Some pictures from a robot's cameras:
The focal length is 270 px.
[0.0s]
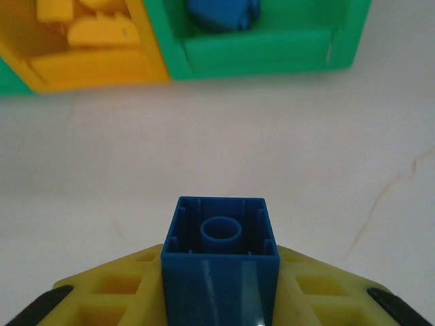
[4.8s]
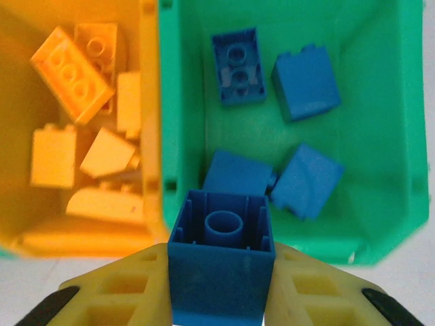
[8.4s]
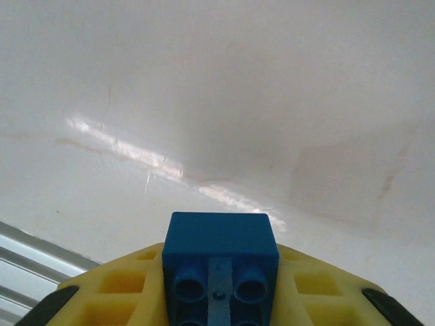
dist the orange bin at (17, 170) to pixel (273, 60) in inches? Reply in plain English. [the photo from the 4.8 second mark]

Roughly 7.7 in in a straight line.

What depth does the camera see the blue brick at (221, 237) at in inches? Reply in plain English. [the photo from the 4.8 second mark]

That's 3.3 in.

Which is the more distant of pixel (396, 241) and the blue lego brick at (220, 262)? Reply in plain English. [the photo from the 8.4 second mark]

Pixel (396, 241) lies farther out.

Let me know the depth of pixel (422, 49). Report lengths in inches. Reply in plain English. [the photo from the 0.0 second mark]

Close to 7.2 in.

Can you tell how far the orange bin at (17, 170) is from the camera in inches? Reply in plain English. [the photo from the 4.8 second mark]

Its depth is about 7.0 in.

